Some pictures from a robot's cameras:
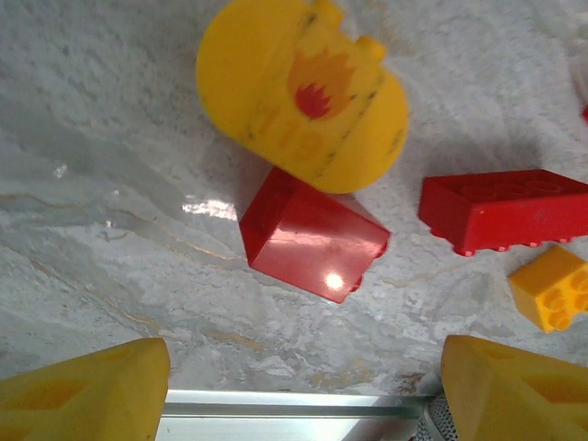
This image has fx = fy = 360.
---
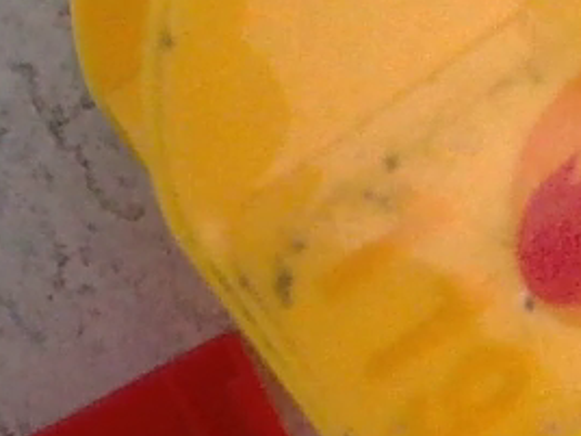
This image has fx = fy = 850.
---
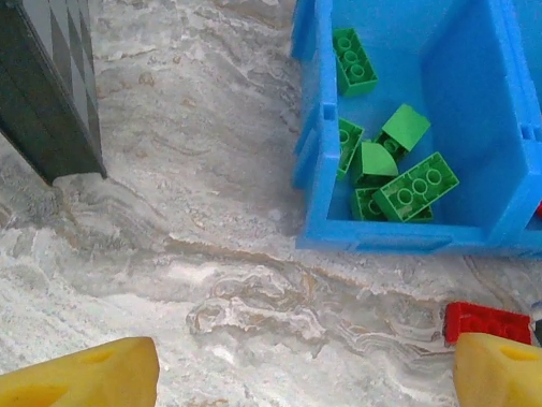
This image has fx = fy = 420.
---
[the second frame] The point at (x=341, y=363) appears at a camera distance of 5.1 cm.
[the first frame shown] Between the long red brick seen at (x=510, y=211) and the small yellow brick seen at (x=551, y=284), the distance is 7.5 cm.
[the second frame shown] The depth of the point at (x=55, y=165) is 7.2 cm.
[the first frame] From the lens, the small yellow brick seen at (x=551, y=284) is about 17.6 cm away.
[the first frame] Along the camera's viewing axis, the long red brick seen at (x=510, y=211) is 13.0 cm out.
